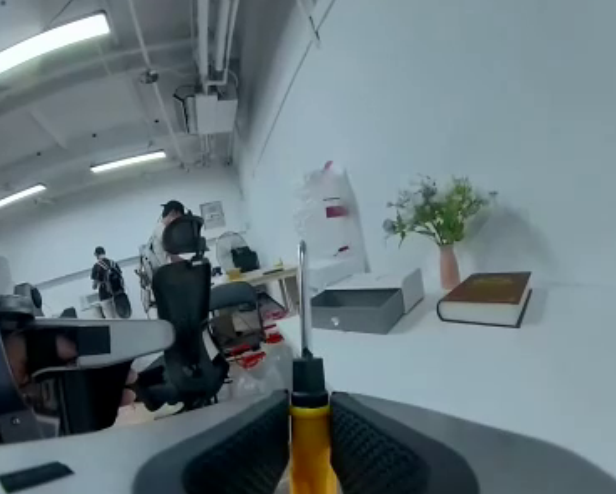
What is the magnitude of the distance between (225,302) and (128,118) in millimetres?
3642

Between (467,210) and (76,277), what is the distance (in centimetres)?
643.5

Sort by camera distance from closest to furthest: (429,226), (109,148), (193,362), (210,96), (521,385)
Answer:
1. (521,385)
2. (429,226)
3. (193,362)
4. (210,96)
5. (109,148)

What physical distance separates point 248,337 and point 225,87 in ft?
9.487

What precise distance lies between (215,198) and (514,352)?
563.2cm

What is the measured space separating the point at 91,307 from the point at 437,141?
6.334m

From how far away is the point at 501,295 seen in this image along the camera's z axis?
42.7 centimetres

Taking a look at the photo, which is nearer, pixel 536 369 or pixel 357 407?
pixel 357 407

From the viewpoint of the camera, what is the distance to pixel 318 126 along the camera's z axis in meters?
1.527

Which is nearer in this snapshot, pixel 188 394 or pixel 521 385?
pixel 521 385

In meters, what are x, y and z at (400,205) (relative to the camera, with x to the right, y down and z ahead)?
(0.290, -0.135, 0.773)

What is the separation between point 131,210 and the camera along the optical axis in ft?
15.278

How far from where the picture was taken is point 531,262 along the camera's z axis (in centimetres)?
54.5

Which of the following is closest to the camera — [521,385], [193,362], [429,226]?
[521,385]

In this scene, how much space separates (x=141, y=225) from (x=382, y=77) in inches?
209.42

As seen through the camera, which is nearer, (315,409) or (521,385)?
(315,409)

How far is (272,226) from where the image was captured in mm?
3418

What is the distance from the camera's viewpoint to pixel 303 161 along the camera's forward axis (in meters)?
1.879

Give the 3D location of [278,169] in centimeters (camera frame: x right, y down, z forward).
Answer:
(-29.2, -77.7, 252.5)

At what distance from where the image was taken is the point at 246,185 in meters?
4.624

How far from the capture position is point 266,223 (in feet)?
11.910

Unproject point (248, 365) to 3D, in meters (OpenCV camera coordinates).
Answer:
(-0.287, 0.564, 1.115)

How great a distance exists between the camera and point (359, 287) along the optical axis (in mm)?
656
